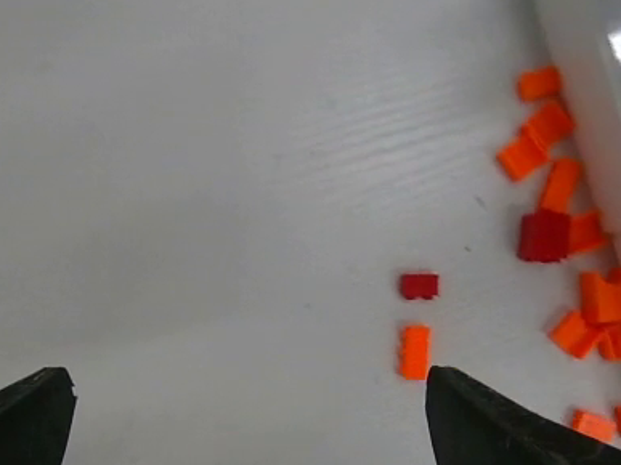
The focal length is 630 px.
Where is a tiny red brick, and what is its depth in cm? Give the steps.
Pixel: (544, 230)
Opposite edges: (542, 262), (545, 211)
Apparent size = √((545 − 542)² + (262 − 211)²) = 51 px
Real size ≈ 2.2 cm
Distance = focal length × real size ÷ apparent size = 630 × 2.2 ÷ 51 = 27.2 cm
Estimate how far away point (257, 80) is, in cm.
28.1
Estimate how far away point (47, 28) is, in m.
0.283
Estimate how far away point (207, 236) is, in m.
0.285
